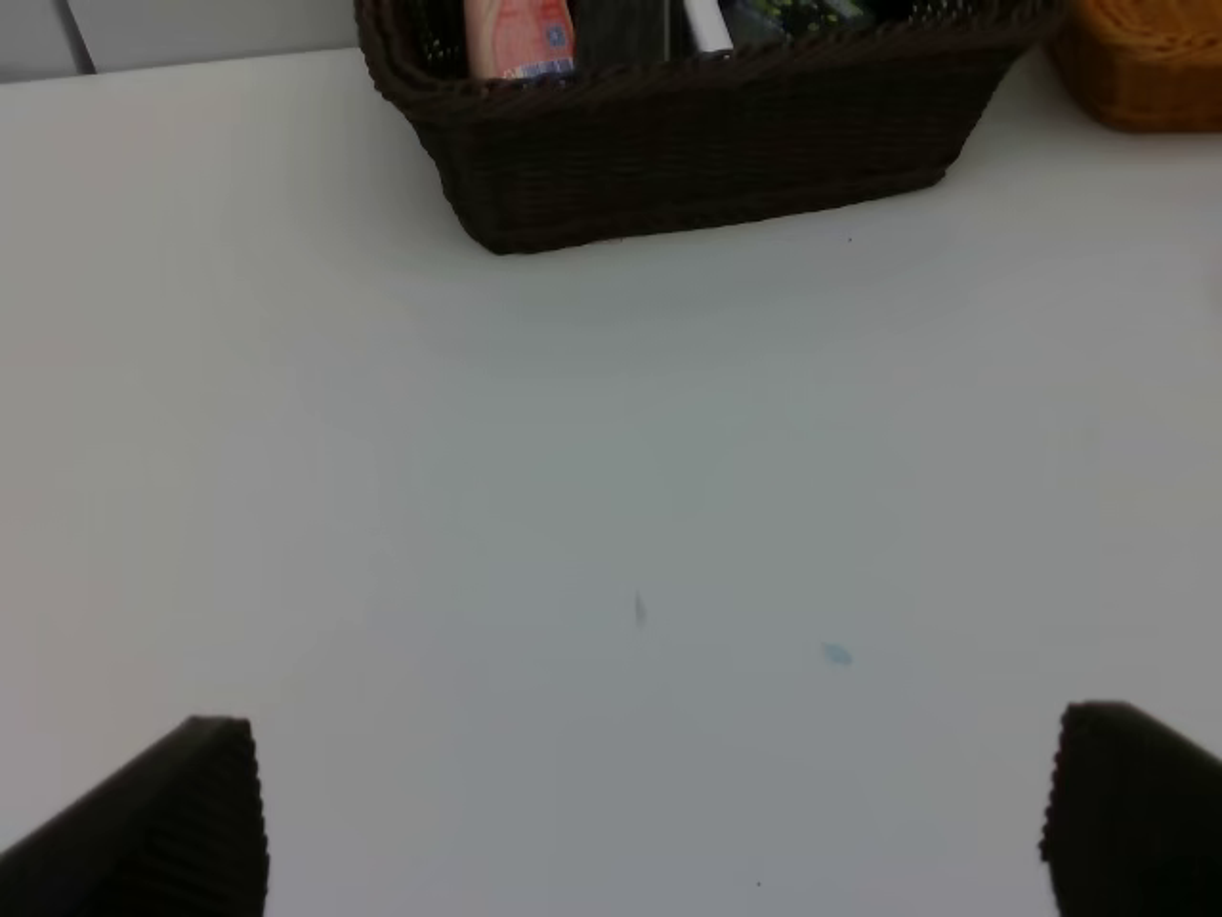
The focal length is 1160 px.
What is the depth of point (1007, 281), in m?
0.488
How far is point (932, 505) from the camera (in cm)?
42.1
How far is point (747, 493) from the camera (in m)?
0.425
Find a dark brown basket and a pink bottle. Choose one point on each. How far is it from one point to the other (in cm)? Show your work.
Dark brown basket: at (709, 153), depth ≈ 47.1 cm
Pink bottle: at (520, 37), depth ≈ 48.2 cm
Difference across the image ≈ 9.2 cm
Depth difference = 48.2 - 47.1 = 1.1 cm
Straight-line distance = √(difference across the image² + depth difference²) = √(9.2² + 1.1²) = 9.3 cm
